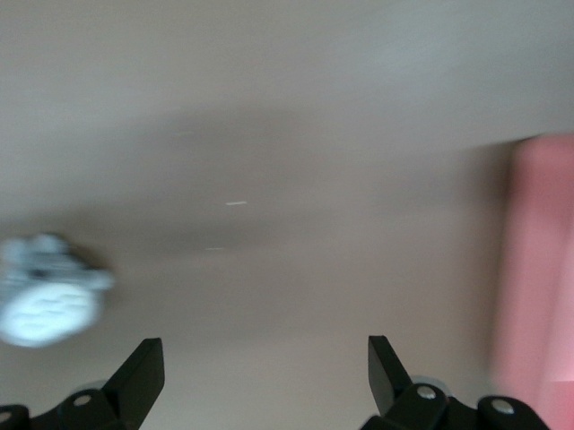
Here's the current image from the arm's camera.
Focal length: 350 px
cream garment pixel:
no cream garment in view
